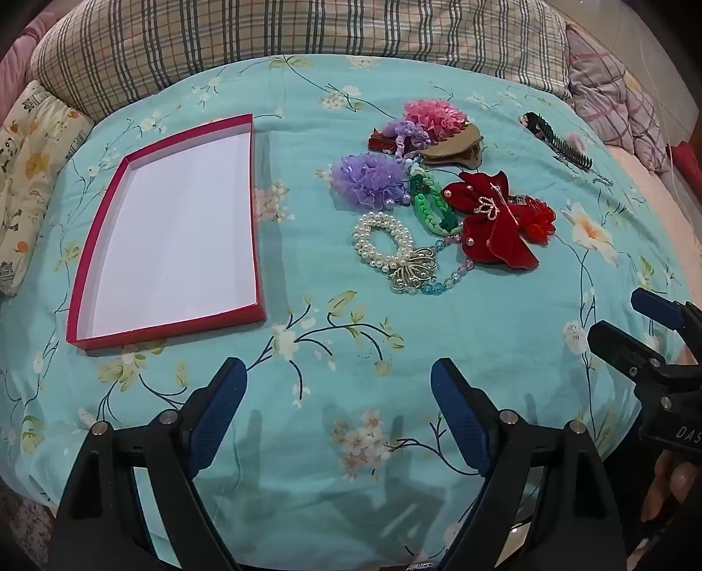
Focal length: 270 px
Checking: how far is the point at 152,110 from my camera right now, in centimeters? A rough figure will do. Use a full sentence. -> Measured from the camera, the point at 152,110 is 33 centimeters away.
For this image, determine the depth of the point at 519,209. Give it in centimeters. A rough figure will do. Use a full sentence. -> From the viewpoint of this photo, the point at 519,209 is 22 centimeters away.
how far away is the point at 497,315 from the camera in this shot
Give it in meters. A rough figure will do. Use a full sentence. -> The point at 497,315 is at a depth of 0.19 meters.
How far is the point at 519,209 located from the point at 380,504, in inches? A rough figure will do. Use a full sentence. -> A straight line from the point at 519,209 to the point at 380,504 would be 11 inches long.
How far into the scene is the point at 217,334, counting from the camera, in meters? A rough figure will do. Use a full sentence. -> The z-distance from the camera to the point at 217,334 is 0.19 meters.
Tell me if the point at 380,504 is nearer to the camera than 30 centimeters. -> yes
